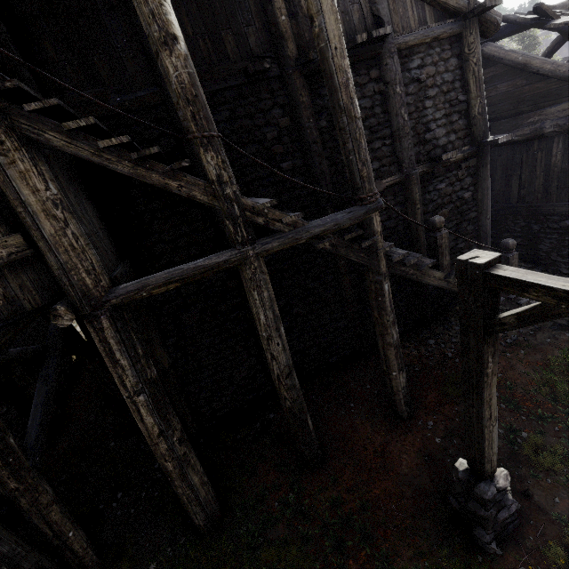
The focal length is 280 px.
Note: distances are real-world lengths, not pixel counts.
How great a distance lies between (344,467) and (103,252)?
6352 millimetres

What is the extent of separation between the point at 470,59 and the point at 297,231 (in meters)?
6.89

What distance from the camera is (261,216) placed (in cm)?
450

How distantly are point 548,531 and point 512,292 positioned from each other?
4.66 meters

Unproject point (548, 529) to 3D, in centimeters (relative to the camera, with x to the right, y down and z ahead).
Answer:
(418, 389, 452)

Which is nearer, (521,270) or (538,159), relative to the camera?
(521,270)

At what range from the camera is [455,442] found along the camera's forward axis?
6.06m

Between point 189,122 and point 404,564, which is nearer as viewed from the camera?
point 189,122

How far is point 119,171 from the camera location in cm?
379

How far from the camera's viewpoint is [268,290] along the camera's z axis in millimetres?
4797

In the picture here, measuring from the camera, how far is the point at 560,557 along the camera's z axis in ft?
13.4

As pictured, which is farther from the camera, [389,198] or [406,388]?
[389,198]

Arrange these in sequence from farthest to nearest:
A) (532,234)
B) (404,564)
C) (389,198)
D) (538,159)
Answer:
(532,234), (538,159), (389,198), (404,564)

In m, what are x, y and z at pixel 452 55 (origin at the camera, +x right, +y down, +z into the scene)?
(4.18, -5.69, 7.07)

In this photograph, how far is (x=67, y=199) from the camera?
420 centimetres

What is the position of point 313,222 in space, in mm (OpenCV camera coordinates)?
(486, -1039, 4785)

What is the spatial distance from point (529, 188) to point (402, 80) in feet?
21.7

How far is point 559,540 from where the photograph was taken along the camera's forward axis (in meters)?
4.37

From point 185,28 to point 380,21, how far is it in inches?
166

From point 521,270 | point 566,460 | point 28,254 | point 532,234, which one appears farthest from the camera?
point 532,234

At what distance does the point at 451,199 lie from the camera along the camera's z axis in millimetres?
8109

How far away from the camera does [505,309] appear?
8.83 m

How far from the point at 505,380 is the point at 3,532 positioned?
1020cm
